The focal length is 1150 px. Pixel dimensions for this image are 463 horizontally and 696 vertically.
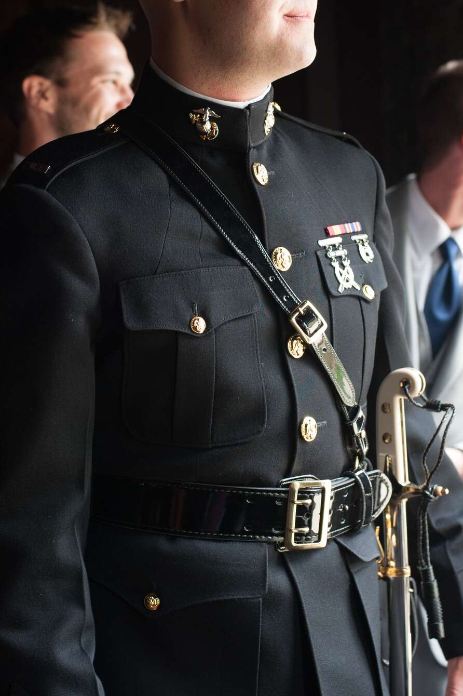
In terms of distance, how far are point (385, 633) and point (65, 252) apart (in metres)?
1.47

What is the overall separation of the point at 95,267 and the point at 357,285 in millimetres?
359

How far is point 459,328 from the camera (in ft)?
8.28

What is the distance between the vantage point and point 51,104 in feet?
9.01

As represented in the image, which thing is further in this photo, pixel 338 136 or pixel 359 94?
pixel 359 94

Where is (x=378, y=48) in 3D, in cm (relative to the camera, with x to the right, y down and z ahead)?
(62, -126, 480)

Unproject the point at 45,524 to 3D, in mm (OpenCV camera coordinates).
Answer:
(-201, 191, 1267)

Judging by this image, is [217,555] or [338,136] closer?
[217,555]

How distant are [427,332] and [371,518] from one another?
3.72ft

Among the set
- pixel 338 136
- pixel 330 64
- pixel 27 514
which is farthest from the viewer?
pixel 330 64

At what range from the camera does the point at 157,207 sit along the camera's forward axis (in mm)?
1377

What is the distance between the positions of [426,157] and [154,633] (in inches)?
64.3

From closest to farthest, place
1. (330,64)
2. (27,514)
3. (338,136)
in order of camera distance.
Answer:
1. (27,514)
2. (338,136)
3. (330,64)

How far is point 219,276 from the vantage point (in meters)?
1.37

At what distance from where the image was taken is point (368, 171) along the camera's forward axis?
166 centimetres

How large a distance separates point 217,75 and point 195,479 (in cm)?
50

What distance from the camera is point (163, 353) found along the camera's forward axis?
4.36 ft

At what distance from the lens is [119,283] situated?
52.2 inches

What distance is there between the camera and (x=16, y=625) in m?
1.25

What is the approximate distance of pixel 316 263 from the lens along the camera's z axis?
146cm

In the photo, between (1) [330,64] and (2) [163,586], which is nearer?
(2) [163,586]

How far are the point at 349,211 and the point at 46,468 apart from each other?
1.87 ft

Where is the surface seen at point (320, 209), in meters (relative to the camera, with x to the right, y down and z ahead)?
(0.12, -0.18, 1.52)
